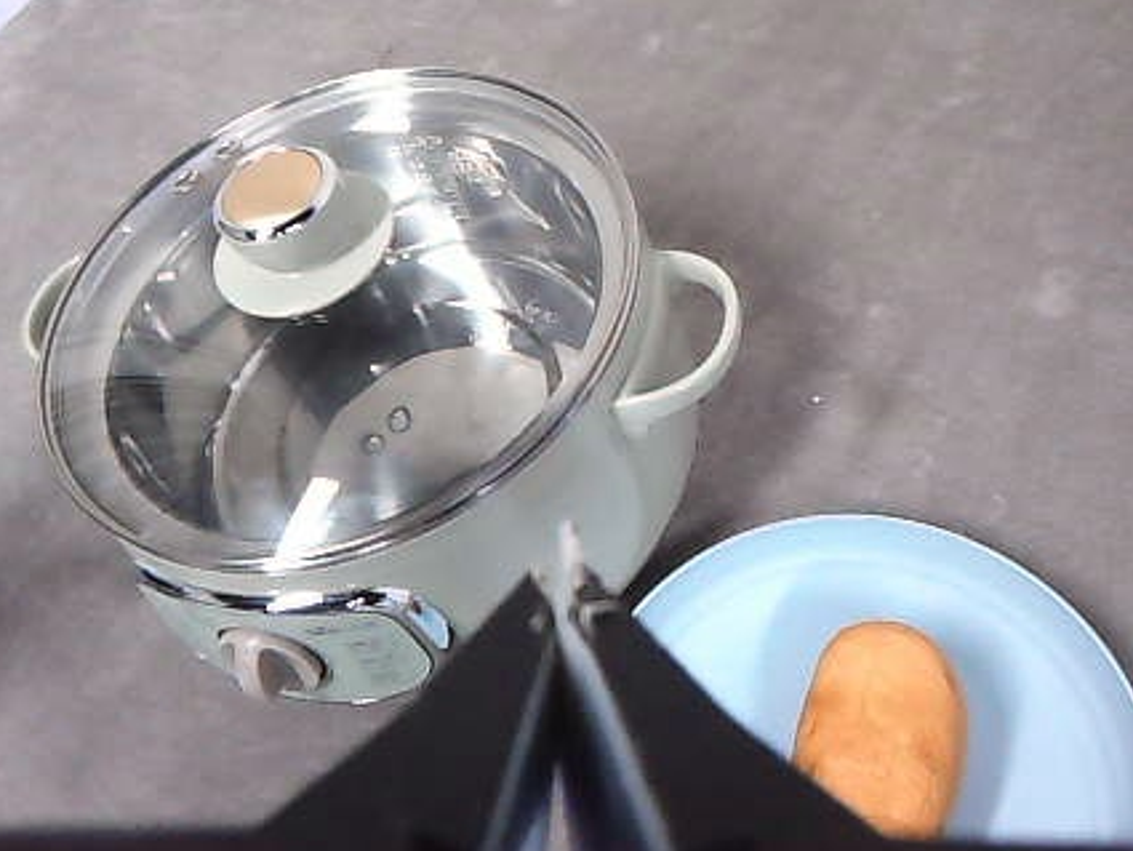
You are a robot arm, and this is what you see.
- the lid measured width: 242 mm
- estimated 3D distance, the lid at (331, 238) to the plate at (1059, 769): 316 mm
